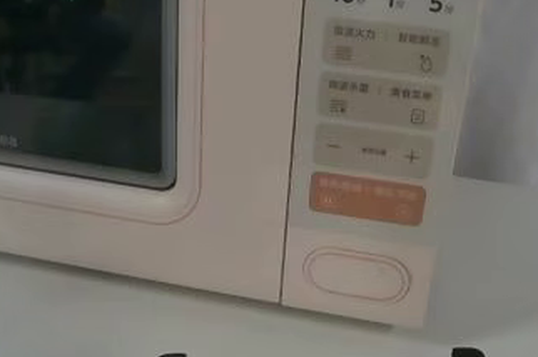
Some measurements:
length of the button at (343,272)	57 mm
